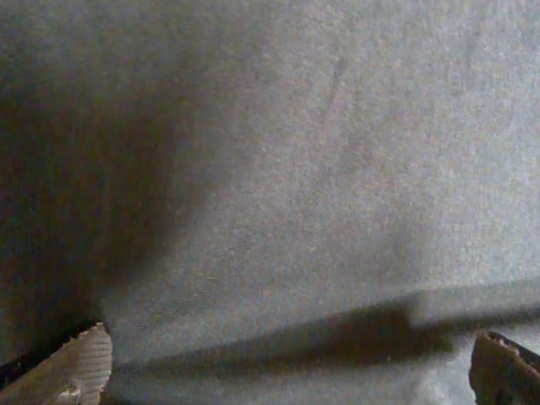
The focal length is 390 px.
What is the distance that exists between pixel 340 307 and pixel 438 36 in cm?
8.1

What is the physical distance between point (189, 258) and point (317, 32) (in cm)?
6.6

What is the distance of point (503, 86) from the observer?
11.2cm

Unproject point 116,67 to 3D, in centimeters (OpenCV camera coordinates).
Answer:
(-3.5, -3.1, 9.2)

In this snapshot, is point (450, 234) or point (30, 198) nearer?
point (30, 198)

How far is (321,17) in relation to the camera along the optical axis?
9.9 centimetres

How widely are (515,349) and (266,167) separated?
7.0 cm

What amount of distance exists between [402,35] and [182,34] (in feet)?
0.189

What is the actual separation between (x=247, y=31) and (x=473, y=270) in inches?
3.80

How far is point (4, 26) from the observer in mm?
87

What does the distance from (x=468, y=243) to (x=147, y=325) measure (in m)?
0.096

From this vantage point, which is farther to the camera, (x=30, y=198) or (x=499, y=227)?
(x=499, y=227)

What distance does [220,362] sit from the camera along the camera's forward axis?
10.6 cm

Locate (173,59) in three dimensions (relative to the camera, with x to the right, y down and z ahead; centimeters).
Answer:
(-2.3, -3.4, 9.4)

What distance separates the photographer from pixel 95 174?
0.094 metres

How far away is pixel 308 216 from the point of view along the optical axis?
10.6 cm

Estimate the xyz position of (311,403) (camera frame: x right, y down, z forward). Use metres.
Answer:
(0.013, 0.060, 0.114)

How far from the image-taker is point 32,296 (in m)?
0.095

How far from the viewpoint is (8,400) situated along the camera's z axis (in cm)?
6.6

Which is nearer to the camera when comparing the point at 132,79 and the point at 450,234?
the point at 132,79

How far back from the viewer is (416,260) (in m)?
0.114
